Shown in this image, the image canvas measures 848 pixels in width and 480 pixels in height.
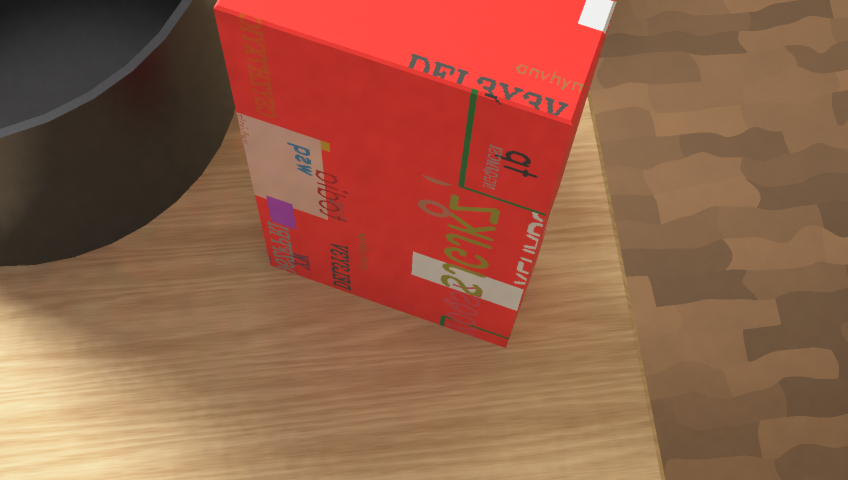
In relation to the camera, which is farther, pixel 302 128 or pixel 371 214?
pixel 371 214

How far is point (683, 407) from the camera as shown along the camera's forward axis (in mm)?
1322

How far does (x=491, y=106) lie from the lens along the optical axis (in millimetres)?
282

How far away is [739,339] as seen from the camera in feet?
4.453

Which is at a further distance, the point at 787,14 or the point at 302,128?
the point at 787,14

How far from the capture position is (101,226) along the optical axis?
1.385ft

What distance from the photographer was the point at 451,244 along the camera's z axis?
1.186 feet

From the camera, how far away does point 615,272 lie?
17.31 inches

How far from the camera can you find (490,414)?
41.6 cm

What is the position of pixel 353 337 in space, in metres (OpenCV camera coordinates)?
(-0.026, 0.035, 0.426)

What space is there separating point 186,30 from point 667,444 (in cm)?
103.4

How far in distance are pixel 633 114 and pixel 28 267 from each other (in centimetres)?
113.3

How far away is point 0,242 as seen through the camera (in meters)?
0.412

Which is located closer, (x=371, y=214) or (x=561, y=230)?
(x=371, y=214)

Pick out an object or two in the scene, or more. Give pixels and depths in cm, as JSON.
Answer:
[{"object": "box", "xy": [412, 142], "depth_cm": 31.2}]

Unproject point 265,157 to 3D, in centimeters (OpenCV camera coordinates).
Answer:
(-4.8, -2.5, 35.3)

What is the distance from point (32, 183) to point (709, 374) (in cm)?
107.6

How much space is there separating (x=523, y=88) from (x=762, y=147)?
125.0cm
